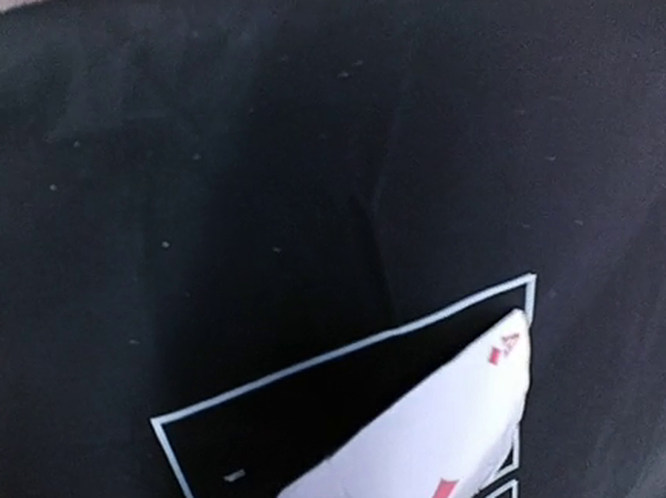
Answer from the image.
Distance of pixel column 646, row 348 from the lens? Give it in cm. A rough figure will do. Reply in plain English. -> The depth is 17 cm.
Please estimate how far pixel column 626, row 307 lies from pixel column 606, row 106. Give it in cm. A rough figure will do. Reply in plain English. -> roughly 7 cm
please estimate depth for pixel column 565, row 172
Give it in cm. A rough figure will do. Reply in plain English. -> The camera is 12 cm from pixel column 565, row 172.
